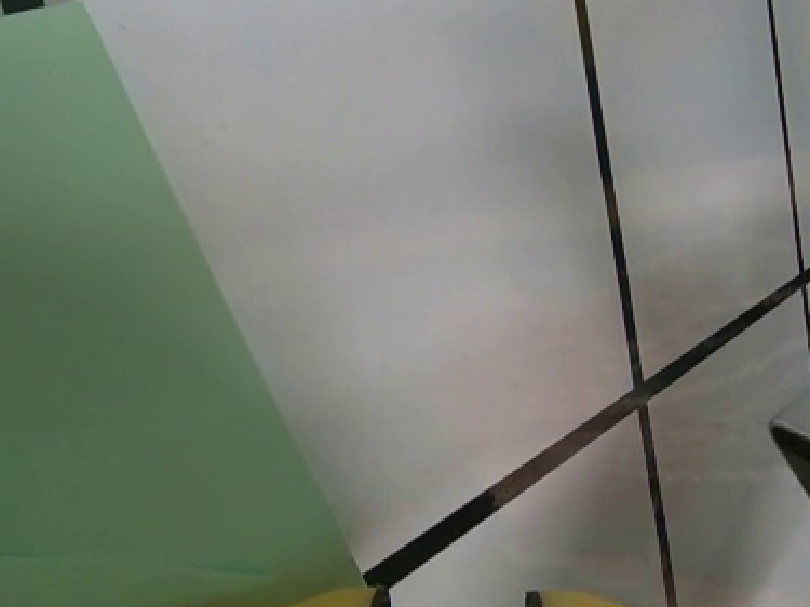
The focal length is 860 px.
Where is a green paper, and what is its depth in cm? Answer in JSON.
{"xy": [5, 366], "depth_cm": 7.5}
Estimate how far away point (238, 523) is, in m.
0.093
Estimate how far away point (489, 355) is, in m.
0.128
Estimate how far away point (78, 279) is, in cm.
8.0
